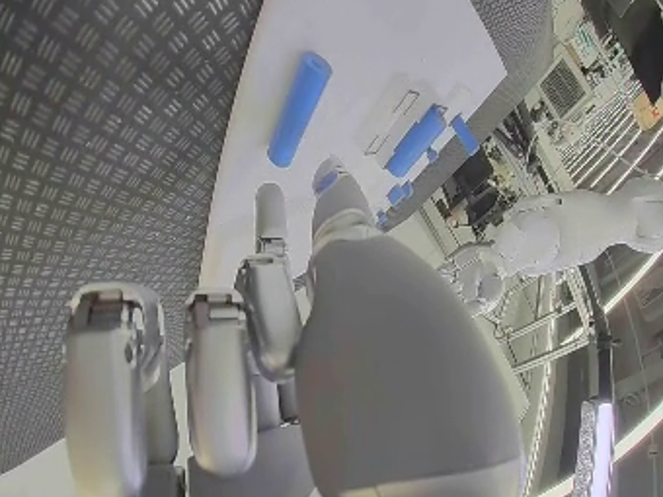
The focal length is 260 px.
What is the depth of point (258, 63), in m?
0.097
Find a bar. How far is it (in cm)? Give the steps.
Location: (299, 110)
Edges: (276, 164), (319, 57)
Size in the image = √((319 - 276)² + (164 - 57)²) = 115 px
Physical size ≈ 4.8 cm
Depth = focal length × physical size / size in the image = 260 × 4.8 / 115 = 10.9 cm
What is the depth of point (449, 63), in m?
0.178
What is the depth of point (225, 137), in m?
0.121
